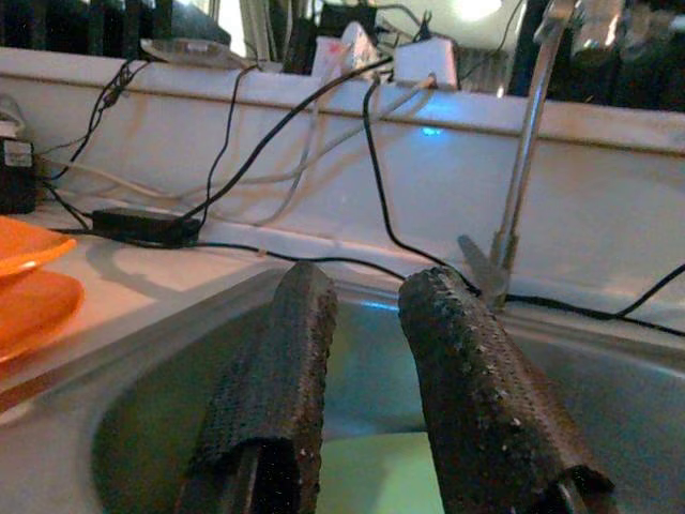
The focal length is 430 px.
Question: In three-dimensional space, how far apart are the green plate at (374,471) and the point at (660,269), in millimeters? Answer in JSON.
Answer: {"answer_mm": 390}

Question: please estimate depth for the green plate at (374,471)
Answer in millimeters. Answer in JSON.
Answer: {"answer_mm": 427}

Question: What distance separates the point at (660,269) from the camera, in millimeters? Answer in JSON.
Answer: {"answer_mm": 480}

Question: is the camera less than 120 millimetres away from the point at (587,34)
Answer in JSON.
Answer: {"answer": false}

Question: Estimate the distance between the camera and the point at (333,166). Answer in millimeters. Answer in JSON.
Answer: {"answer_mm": 549}

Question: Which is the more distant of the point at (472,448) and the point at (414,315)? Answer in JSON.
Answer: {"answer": "point at (414,315)"}

